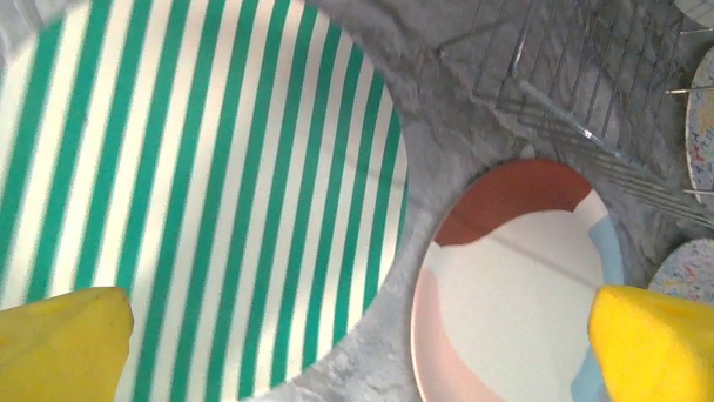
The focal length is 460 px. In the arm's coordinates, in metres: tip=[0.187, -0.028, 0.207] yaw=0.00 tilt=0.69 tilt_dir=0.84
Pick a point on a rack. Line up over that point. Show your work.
Rack: at (580, 46)
Where the gripper would land: (196, 212)
Error right in the picture: about 0.353 m
Error up in the picture: about 0.139 m
Picture right, in the arm's axes = (cos(yaw), sin(yaw)) = (cos(0.00), sin(0.00)) = (1.000, 0.000)
Picture up, in the arm's axes = (-sin(yaw), cos(yaw)) = (0.000, 1.000)
Move = error right * picture right + error up * picture up = 0.353 * (1.000, 0.000) + 0.139 * (0.000, 1.000) = (0.353, 0.139) m
Target = tip + move = (0.187, -0.028) + (0.353, 0.139) = (0.540, 0.111) m
Distance to move = sqrt(0.353^2 + 0.139^2) = 0.379 m
Already lined up (within 0.02 m)? 0.379 >= 0.02, so no
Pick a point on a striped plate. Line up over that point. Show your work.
Striped plate: at (189, 146)
Where the gripper would land: (196, 212)
Error right in the picture: about -0.004 m
Error up in the picture: about 0.039 m
Picture right, in the arm's axes = (cos(yaw), sin(yaw)) = (cos(0.00), sin(0.00)) = (1.000, 0.000)
Picture up, in the arm's axes = (-sin(yaw), cos(yaw)) = (0.000, 1.000)
Move = error right * picture right + error up * picture up = -0.004 * (1.000, 0.000) + 0.039 * (0.000, 1.000) = (-0.004, 0.039) m
Target = tip + move = (0.187, -0.028) + (-0.004, 0.039) = (0.183, 0.011) m
Distance to move = sqrt((-0.004)^2 + 0.039^2) = 0.039 m
Already lined up (within 0.02 m)? 0.039 >= 0.02, so no
